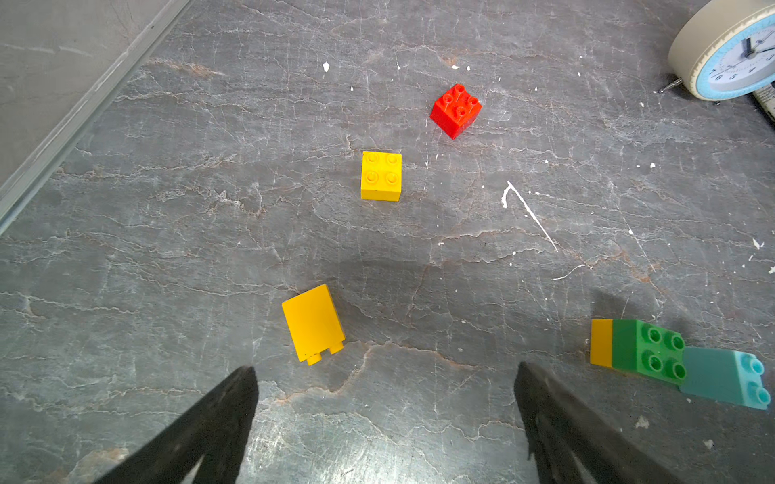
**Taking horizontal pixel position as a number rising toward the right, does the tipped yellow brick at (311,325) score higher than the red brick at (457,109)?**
No.

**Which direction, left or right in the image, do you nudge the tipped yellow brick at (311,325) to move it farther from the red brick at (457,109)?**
Left.

